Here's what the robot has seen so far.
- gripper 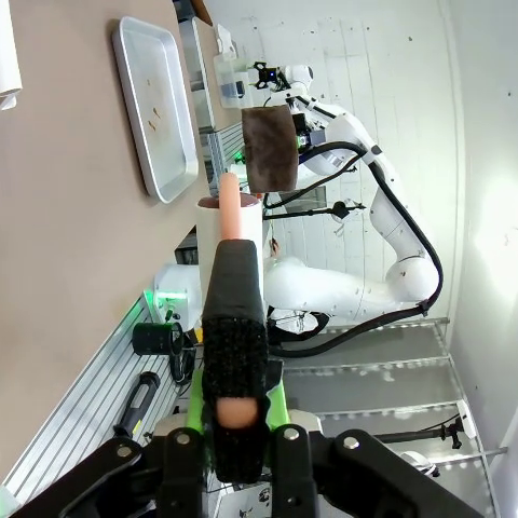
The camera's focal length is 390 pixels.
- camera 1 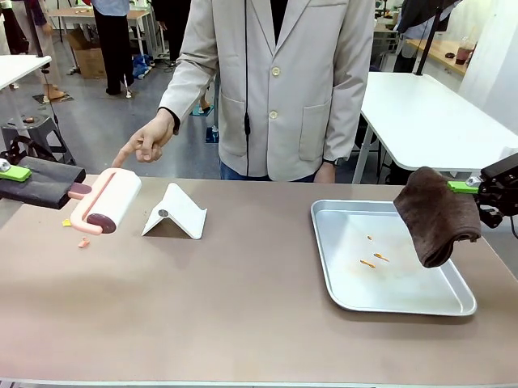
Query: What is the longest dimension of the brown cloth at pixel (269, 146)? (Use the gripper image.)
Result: 16.3 cm
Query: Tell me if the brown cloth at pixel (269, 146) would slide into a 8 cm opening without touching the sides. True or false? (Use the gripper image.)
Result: False
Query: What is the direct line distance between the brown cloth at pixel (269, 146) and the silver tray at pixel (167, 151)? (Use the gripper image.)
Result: 22.0 cm
